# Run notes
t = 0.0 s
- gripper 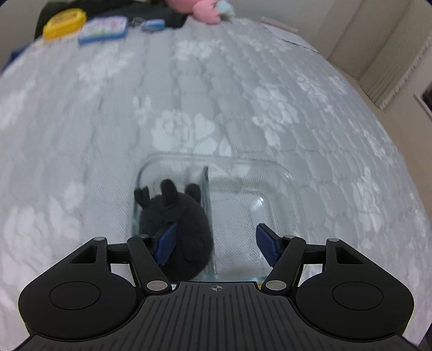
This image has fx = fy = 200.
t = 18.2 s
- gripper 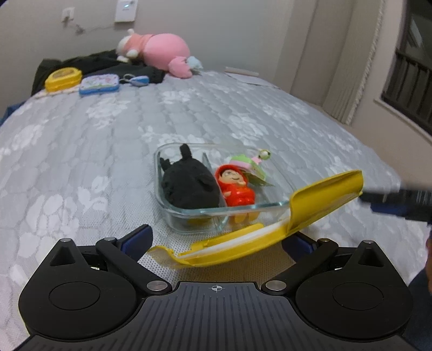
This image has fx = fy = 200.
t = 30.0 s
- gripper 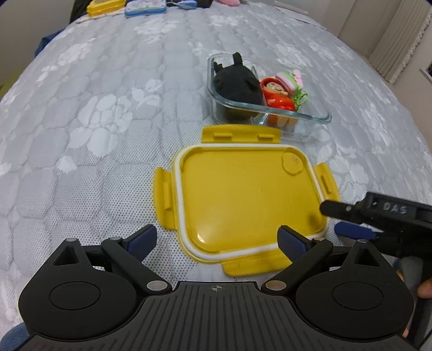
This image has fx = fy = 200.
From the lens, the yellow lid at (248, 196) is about twenty-three centimetres away.
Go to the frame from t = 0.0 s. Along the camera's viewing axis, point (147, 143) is twenty-eight centimetres out.
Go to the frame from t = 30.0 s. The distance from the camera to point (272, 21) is sixty-seven centimetres.
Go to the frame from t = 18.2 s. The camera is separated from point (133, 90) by sixty-five centimetres.
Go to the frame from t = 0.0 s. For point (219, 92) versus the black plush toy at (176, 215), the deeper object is point (219, 92).
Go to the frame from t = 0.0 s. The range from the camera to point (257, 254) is twenty-four centimetres.
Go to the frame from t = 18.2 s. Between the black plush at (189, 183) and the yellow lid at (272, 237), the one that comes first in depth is the yellow lid.
